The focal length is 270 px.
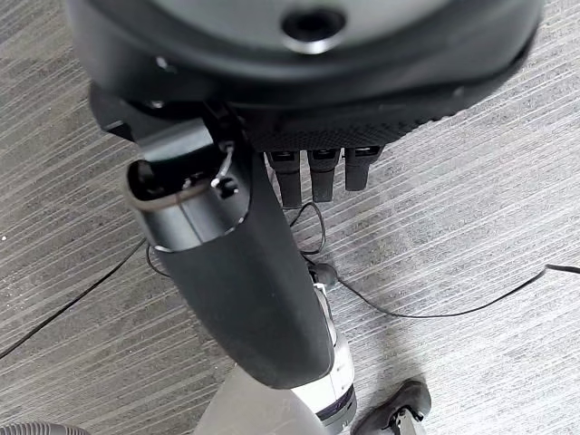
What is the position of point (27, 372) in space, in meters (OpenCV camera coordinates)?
(-0.689, 0.388, 0.703)

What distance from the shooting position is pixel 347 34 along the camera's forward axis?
0.046m

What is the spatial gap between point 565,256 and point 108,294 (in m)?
1.003

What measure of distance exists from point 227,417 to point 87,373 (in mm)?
698

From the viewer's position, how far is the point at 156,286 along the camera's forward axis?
2.156ft

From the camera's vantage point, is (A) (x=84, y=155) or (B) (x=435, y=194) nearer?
(B) (x=435, y=194)

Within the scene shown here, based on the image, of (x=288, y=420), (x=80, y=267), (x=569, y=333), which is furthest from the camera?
(x=80, y=267)

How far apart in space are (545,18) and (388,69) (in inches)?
31.85

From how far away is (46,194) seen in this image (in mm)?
725

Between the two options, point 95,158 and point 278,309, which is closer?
point 278,309

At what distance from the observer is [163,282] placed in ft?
2.148

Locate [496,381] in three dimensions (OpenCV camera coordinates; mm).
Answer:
(411, 310, 540)

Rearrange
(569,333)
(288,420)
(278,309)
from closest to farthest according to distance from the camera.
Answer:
(278,309)
(288,420)
(569,333)

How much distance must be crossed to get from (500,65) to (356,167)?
0.090m

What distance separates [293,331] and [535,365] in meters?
0.690

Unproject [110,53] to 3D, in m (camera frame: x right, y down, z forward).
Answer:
(-0.031, -0.029, 0.046)

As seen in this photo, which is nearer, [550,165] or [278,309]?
[278,309]

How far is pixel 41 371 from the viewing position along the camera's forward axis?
69.6 cm

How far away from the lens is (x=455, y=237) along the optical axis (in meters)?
0.561

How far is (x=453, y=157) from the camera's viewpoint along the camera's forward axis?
567 mm

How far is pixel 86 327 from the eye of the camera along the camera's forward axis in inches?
26.83

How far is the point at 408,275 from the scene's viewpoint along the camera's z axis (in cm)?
57.2
